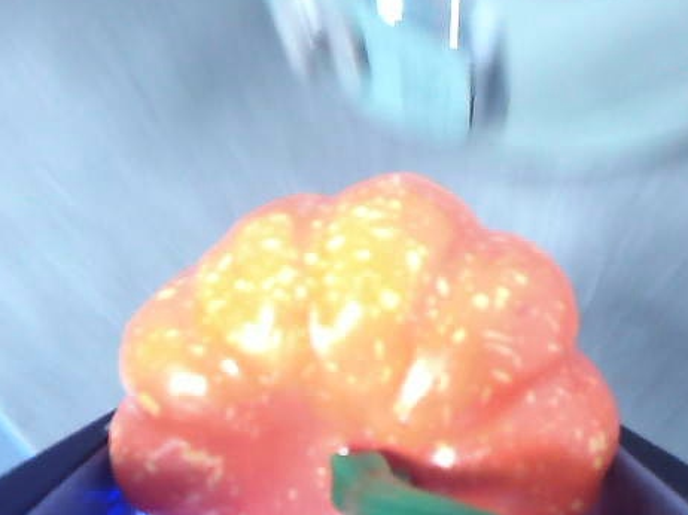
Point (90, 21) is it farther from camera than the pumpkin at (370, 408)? Yes.
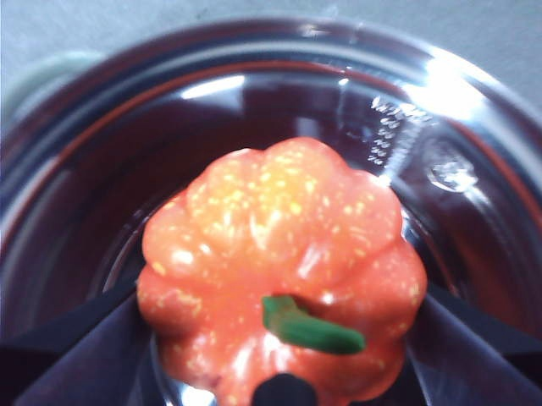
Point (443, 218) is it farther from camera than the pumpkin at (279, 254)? Yes.
